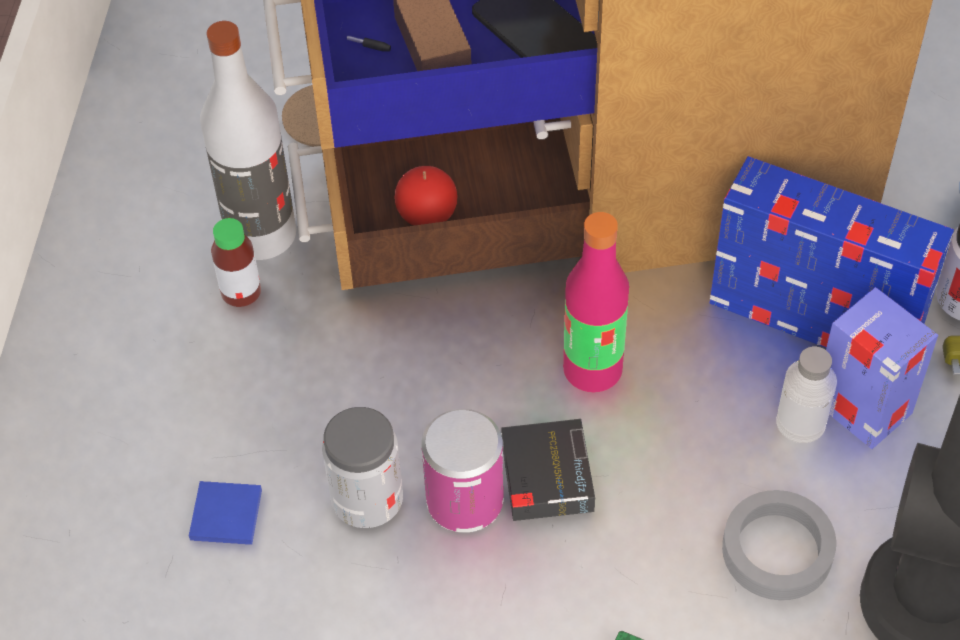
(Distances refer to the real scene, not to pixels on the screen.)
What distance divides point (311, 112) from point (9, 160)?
354mm

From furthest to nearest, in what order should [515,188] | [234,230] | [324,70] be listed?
[515,188]
[234,230]
[324,70]

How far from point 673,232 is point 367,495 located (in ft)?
1.420

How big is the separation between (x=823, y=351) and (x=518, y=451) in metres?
0.304

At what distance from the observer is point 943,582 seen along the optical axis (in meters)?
1.546

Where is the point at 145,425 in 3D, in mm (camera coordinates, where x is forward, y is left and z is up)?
(1787, 332, -105)

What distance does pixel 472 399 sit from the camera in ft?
5.895

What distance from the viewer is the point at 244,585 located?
168.2 centimetres

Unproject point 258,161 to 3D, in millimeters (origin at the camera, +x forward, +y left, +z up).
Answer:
(1780, 219, 157)

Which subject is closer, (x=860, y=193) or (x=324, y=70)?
(x=324, y=70)

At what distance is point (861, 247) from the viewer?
1.681 metres

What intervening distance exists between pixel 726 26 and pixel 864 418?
40.6 cm

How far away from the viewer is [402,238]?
1.811 meters

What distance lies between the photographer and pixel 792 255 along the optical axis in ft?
5.697

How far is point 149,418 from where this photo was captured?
1.791 meters

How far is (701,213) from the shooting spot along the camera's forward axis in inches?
71.77

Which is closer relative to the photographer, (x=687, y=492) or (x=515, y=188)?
(x=687, y=492)
